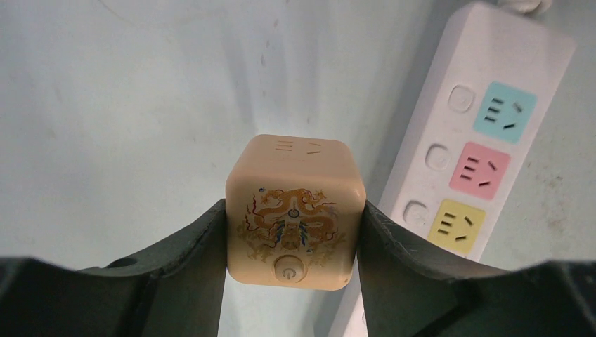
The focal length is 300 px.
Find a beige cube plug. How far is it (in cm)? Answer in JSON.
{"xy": [294, 187], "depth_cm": 11.7}
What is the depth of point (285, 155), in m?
0.135
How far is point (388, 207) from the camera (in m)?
0.217
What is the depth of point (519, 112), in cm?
20.0
